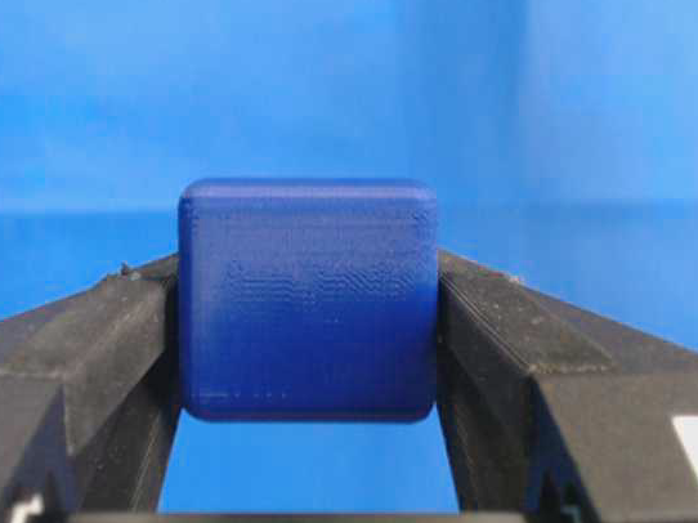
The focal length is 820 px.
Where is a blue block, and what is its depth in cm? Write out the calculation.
Pixel: (309, 299)
Edge pixels: (180, 300), (437, 300)
Apparent size = 437 − 180 = 257 px
Real size ≈ 4.2 cm
Depth = focal length × real size ÷ apparent size = 820 × 4.2 ÷ 257 = 13.4 cm
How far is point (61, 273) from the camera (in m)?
0.381
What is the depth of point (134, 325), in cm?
12.4
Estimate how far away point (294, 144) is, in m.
0.397
